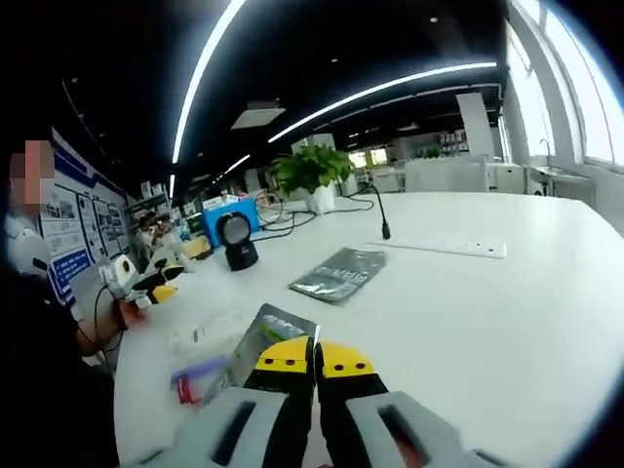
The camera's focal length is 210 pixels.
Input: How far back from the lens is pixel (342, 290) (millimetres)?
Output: ~292mm
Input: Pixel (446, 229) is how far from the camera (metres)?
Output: ~0.414m
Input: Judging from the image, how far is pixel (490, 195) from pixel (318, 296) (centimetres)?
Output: ~74.7cm
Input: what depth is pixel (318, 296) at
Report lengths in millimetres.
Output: ~290mm
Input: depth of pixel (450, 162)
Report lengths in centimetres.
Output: ~81.2cm
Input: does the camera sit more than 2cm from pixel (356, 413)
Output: yes
